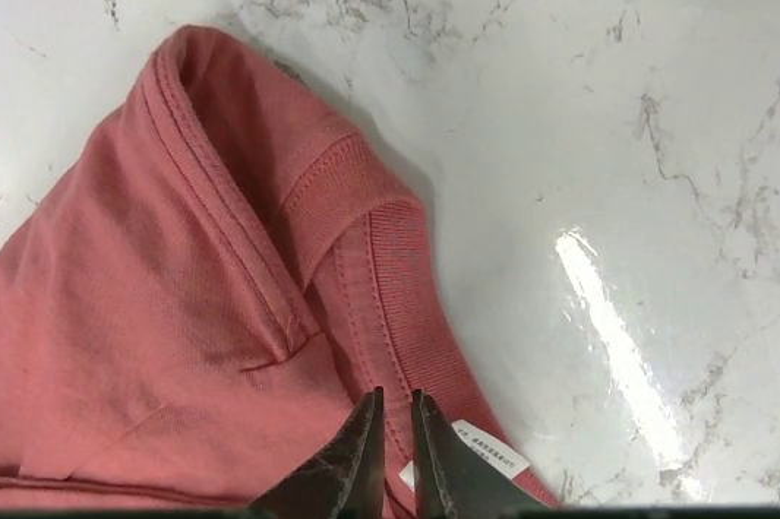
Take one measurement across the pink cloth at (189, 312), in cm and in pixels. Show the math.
Actual span: about 14.8 cm
Endpoints: (8, 244), (498, 428)
Span in pixels = sqrt((498 - 8)^2 + (428 - 244)^2) = 523 px
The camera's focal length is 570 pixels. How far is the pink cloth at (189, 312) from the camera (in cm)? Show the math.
Depth = focal length * actual span / span in pixels = 570 * 14.8 / 523 = 16.1 cm
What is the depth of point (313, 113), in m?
0.14
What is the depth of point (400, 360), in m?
0.16
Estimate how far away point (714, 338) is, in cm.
15.1
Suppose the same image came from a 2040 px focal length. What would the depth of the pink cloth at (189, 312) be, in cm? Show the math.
Depth = focal length * actual span / span in pixels = 2040 * 14.8 / 523 = 57.7 cm
